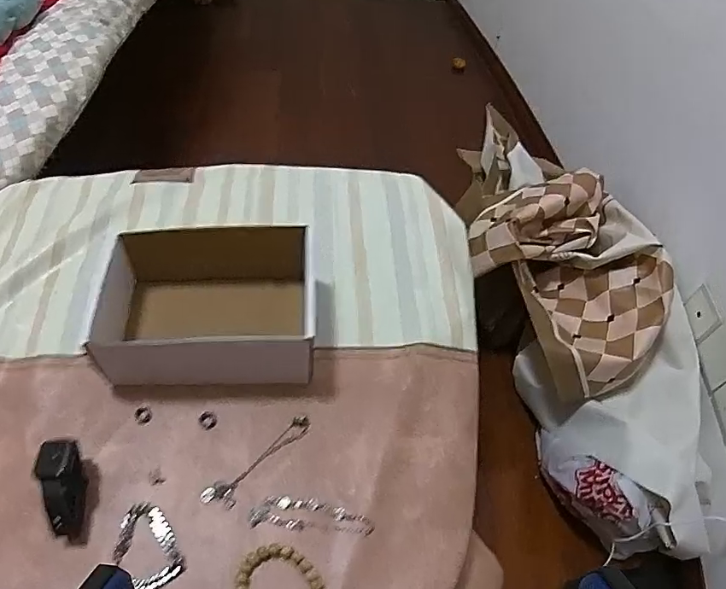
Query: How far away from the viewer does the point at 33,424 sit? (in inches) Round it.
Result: 15 in.
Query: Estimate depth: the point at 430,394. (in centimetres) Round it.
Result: 45 cm.
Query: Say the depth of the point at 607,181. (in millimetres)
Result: 1120 mm.
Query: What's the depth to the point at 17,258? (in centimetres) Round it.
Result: 50 cm.
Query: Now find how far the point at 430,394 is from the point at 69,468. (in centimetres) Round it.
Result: 30 cm.
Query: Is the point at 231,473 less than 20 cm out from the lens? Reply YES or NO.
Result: NO.
